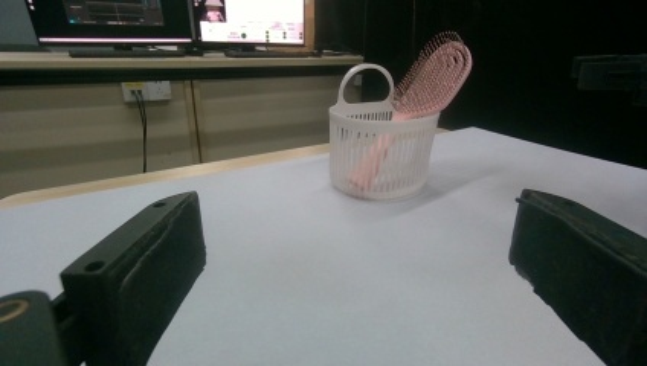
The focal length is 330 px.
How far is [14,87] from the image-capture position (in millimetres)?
1078

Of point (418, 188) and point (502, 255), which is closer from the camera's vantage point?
point (502, 255)

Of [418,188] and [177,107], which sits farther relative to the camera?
[177,107]

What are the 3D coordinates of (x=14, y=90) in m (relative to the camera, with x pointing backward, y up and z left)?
(-1.081, 0.304, 1.017)

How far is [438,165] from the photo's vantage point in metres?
0.49

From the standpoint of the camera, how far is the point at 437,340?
207 millimetres

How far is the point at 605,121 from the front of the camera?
82.5 centimetres

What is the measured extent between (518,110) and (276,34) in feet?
4.26

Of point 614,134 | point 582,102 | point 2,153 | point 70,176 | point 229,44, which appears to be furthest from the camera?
point 229,44

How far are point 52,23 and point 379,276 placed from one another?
5.724 ft

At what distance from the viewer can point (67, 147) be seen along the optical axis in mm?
1212

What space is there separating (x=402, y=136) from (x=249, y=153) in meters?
1.36

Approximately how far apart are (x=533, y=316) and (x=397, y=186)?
7.14 inches

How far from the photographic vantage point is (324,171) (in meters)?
0.45

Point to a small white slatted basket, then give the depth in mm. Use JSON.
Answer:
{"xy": [382, 163], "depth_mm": 355}

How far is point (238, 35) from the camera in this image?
1.71 m

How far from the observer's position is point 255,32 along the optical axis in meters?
1.75

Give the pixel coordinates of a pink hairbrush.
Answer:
[435, 75]

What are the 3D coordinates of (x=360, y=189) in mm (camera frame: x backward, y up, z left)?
(-375, -7, -41)
